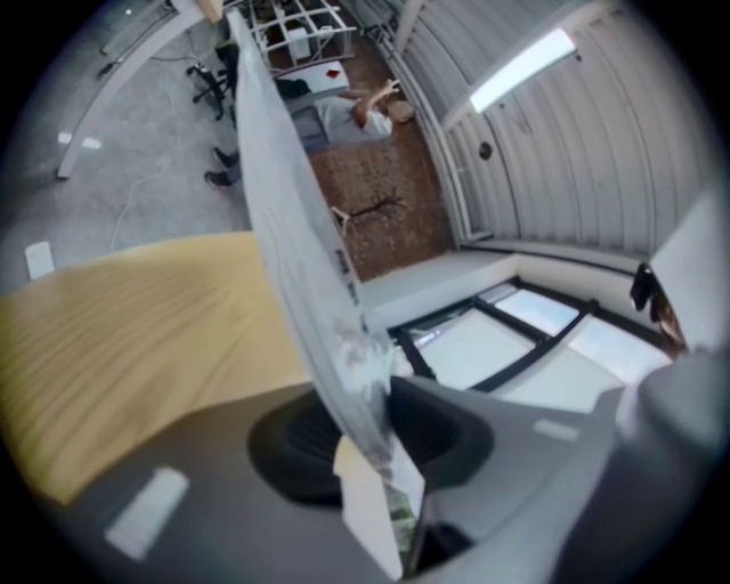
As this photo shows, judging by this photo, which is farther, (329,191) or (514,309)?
(329,191)

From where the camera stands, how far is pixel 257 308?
21.2 centimetres

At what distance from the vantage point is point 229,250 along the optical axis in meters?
0.19

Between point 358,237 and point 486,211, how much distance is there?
1984 mm

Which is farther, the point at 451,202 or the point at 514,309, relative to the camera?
the point at 451,202

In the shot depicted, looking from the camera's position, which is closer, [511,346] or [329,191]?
[511,346]

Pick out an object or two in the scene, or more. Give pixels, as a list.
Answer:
- film [301,250]

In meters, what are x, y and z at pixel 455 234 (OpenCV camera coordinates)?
(1.473, -0.974, 2.587)

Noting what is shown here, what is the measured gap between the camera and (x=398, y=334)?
5.197 ft

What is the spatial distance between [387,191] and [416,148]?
90.1 centimetres

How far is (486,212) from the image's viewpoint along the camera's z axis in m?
2.13

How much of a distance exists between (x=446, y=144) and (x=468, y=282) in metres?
1.98

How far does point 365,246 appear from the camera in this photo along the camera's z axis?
8.289ft

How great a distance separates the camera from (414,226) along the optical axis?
2529mm

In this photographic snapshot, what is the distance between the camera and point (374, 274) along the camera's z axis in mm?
2671

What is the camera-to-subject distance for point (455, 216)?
7.664ft

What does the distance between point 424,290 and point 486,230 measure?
1689 millimetres

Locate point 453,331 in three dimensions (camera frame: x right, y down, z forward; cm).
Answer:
(82.5, 36.9, 151.8)
